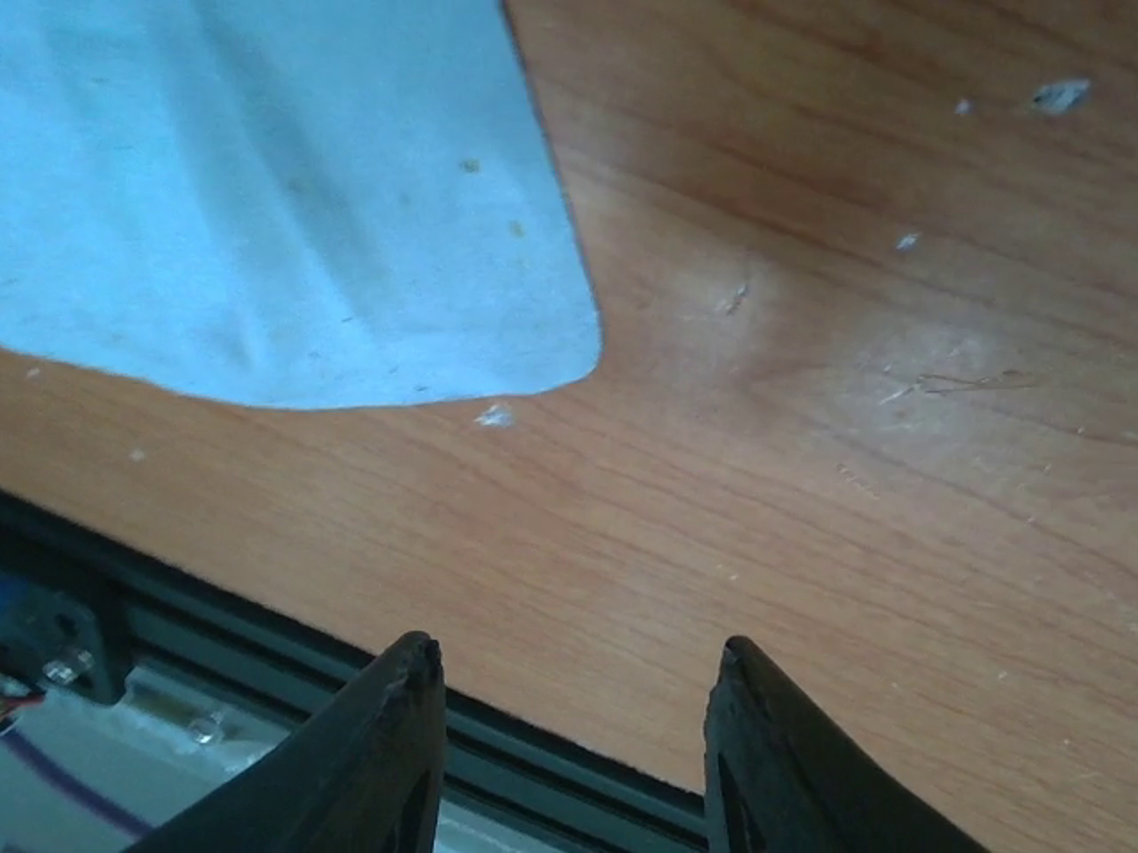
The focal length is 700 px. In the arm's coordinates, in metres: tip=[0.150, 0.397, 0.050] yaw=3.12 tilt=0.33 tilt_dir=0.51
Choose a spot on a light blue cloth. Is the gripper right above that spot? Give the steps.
Light blue cloth: pixel (274, 203)
Where the gripper would land: (640, 478)
Offset right in the picture ≈ -0.059 m
Offset up in the picture ≈ 0.047 m
Picture right, in the arm's axes = (cos(yaw), sin(yaw)) = (cos(3.12), sin(3.12)) = (-1.000, 0.022)
Picture up, in the arm's axes = (-sin(yaw), cos(yaw)) = (-0.022, -1.000)
Move = offset right * picture right + offset up * picture up = -0.059 * (-1.000, 0.022) + 0.047 * (-0.022, -1.000) = (0.058, -0.048) m
New position = tip + move = (0.150, 0.397) + (0.058, -0.048) = (0.208, 0.349) m
Distance to move = sqrt(0.058^2 + (-0.048)^2) = 0.075 m
Lined up (within 0.02 m)? 0.075 >= 0.02, so no
